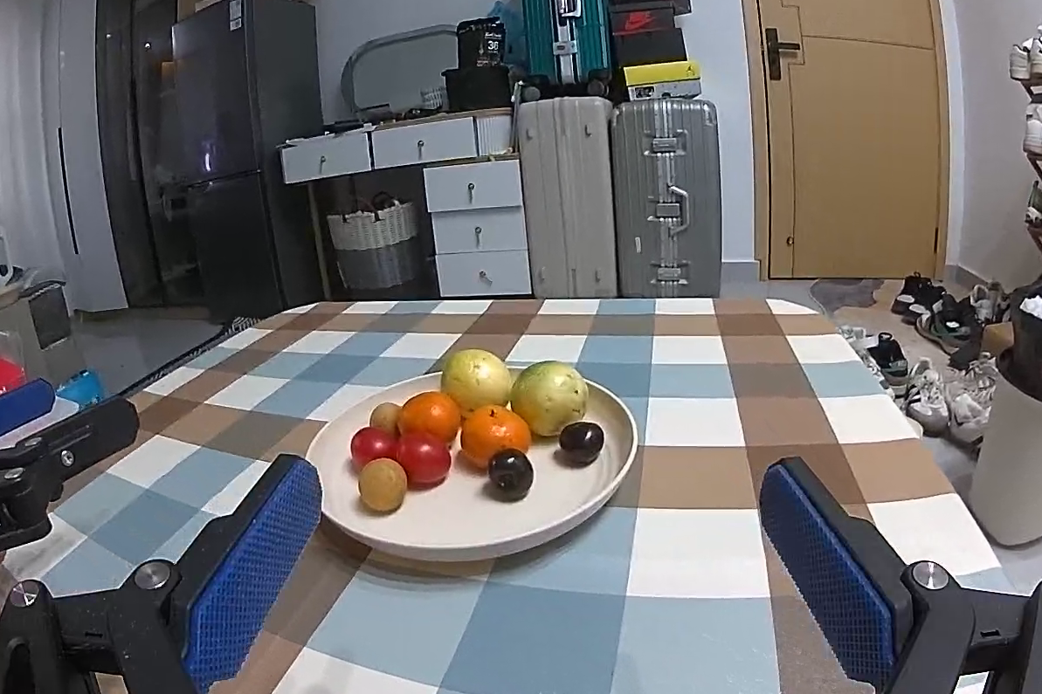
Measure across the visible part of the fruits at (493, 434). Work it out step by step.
Physical size ≈ 4.2 cm
Edges: (461, 449), (524, 420)
Size in pixels = √((524 − 461)² + (449 − 420)²) = 69 px
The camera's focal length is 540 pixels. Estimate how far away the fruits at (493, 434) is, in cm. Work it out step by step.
Depth = focal length × physical size ÷ size in pixels = 540 × 4.2 ÷ 69 = 32.9 cm
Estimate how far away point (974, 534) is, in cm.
19.6
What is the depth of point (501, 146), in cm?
181.7
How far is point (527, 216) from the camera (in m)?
1.835
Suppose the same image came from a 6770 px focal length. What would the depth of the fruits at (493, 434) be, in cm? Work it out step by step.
Depth = focal length × physical size ÷ size in pixels = 6770 × 4.2 ÷ 69 = 412.1 cm
